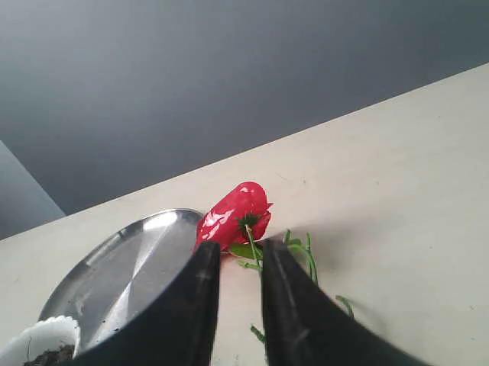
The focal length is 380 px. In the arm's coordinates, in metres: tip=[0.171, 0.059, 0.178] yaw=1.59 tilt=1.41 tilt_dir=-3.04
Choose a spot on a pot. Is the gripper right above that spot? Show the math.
Pot: at (38, 338)
Spot straight below the gripper: below the image
Gap right in the image ≈ -0.281 m
Gap up in the image ≈ 0.142 m
Image right, in the arm's axes = (cos(yaw), sin(yaw)) = (cos(1.59), sin(1.59)) = (-0.019, 1.000)
Image up, in the arm's axes = (-sin(yaw), cos(yaw)) = (-1.000, -0.019)
Move = gap right × image right + gap up × image up = -0.281 × (-0.019, 1.000) + 0.142 × (-1.000, -0.019) = (-0.137, -0.284) m
New position = tip + move = (0.171, 0.059) + (-0.137, -0.284) = (0.034, -0.225) m
Length of the move = √((-0.137)² + (-0.284)²) = 0.315 m
Lined up (within 0.02 m)? 0.315 ≥ 0.02, so no
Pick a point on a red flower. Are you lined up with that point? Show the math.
Red flower: at (233, 214)
Spot straight below the gripper: below the image
Gap right in the image ≈ -0.073 m
Gap up in the image ≈ 0.219 m
Image right, in the arm's axes = (cos(yaw), sin(yaw)) = (cos(1.59), sin(1.59)) = (-0.019, 1.000)
Image up, in the arm's axes = (-sin(yaw), cos(yaw)) = (-1.000, -0.019)
Move = gap right × image right + gap up × image up = -0.073 × (-0.019, 1.000) + 0.219 × (-1.000, -0.019) = (-0.218, -0.077) m
New position = tip + move = (0.171, 0.059) + (-0.218, -0.077) = (-0.047, -0.018) m
Length of the move = √((-0.218)² + (-0.077)²) = 0.231 m
Lined up (within 0.02 m)? 0.231 ≥ 0.02, so no
